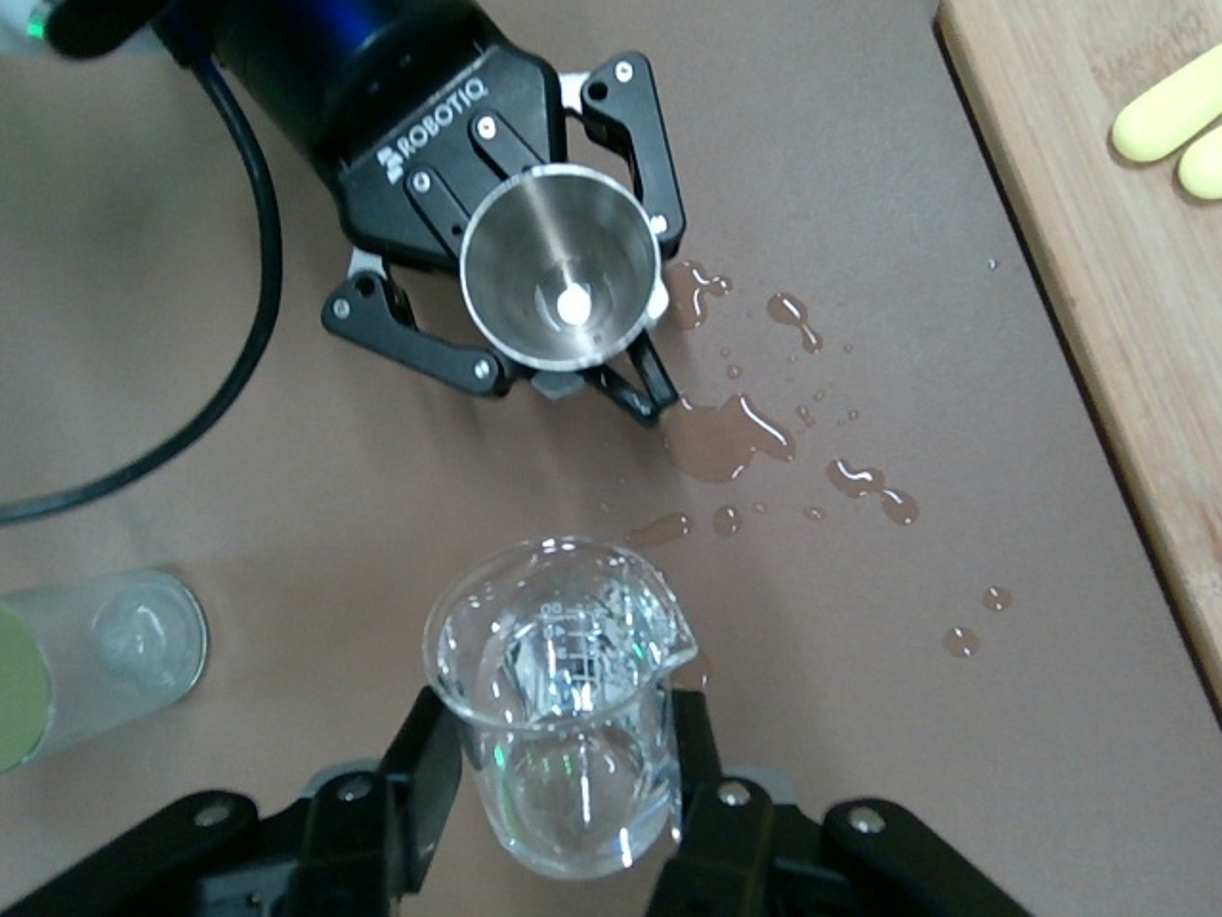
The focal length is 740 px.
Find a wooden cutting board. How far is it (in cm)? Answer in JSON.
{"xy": [1127, 249], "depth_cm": 25.9}
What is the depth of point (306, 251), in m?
0.352
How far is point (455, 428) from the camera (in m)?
0.337
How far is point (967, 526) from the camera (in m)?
0.289
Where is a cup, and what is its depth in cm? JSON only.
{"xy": [104, 650], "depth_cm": 31.8}
